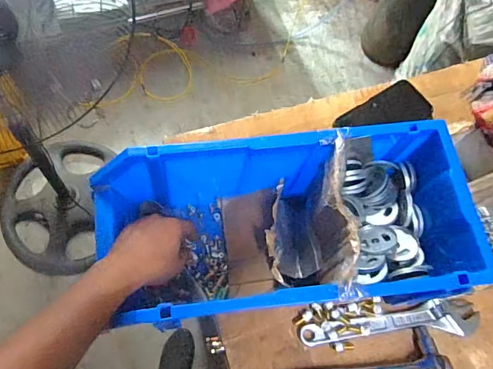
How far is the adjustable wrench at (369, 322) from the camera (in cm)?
58.4
